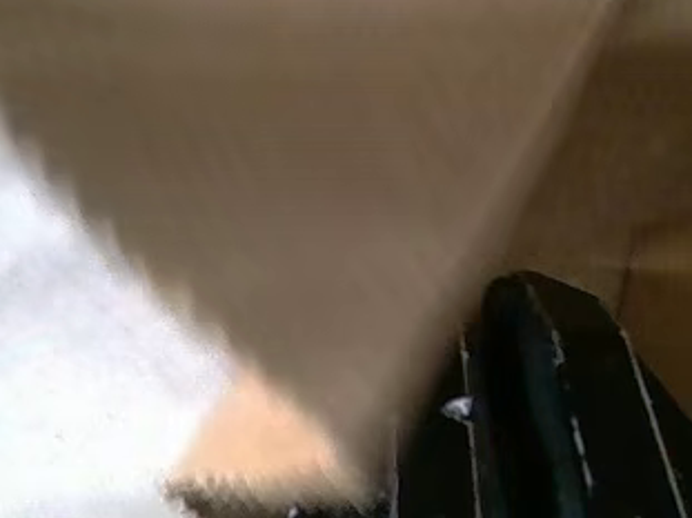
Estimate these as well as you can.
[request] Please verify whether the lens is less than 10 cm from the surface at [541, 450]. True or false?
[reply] True.
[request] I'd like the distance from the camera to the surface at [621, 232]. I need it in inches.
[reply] 4 in.
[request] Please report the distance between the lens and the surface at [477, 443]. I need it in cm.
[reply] 7 cm.
